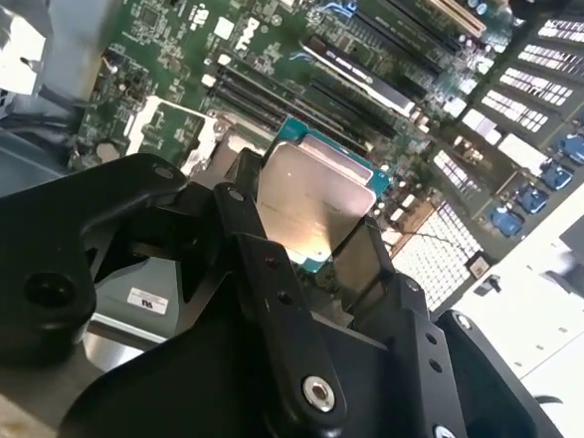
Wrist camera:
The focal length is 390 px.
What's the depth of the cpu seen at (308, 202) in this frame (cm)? 14.3 centimeters
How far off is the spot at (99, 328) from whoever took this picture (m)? 0.267 meters
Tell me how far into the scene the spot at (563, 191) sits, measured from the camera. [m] 0.238 meters
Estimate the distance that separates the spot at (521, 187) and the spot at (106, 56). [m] 0.325 meters
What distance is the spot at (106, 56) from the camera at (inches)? 12.3 inches
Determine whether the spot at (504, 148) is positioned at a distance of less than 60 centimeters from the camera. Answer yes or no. yes
